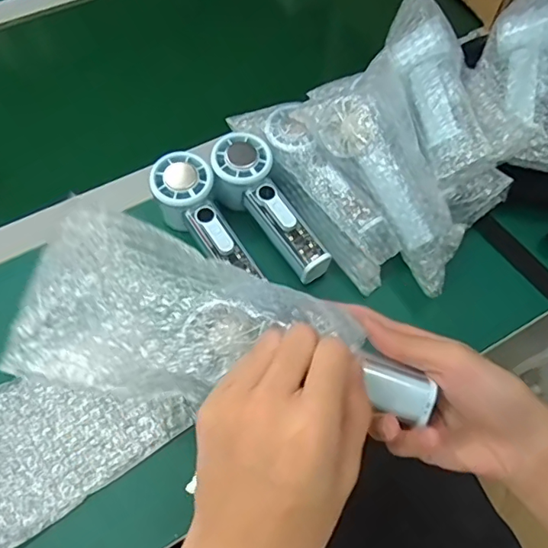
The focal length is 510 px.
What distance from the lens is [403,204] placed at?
44.2 centimetres

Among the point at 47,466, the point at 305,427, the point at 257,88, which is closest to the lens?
the point at 305,427

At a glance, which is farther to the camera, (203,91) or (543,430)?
(203,91)

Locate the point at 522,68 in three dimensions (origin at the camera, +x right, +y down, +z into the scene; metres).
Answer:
(0.240, -0.199, 0.492)

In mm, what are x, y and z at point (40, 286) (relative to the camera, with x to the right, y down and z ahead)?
(-144, 8, 316)

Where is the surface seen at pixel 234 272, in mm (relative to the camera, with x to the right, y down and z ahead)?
(-25, -1, 319)

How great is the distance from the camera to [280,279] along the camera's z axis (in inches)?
19.23

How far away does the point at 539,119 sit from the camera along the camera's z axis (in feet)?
1.54

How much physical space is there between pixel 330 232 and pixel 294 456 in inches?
11.11

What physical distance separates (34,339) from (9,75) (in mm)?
562

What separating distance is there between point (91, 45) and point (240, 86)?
0.23 metres

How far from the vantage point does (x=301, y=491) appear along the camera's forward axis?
228 millimetres

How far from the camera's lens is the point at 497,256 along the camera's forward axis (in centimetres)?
50.1

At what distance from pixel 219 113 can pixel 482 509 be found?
67.8cm

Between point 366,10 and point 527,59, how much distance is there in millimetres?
409

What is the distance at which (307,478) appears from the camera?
228 mm

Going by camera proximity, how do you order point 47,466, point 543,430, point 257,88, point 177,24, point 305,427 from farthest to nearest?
point 257,88, point 177,24, point 47,466, point 543,430, point 305,427

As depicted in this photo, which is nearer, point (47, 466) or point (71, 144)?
point (47, 466)

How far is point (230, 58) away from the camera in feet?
2.66

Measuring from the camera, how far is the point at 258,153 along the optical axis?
48.3 centimetres

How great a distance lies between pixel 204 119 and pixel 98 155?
0.590 feet

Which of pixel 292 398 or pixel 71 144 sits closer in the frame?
pixel 292 398

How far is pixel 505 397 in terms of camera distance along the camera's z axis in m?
0.29
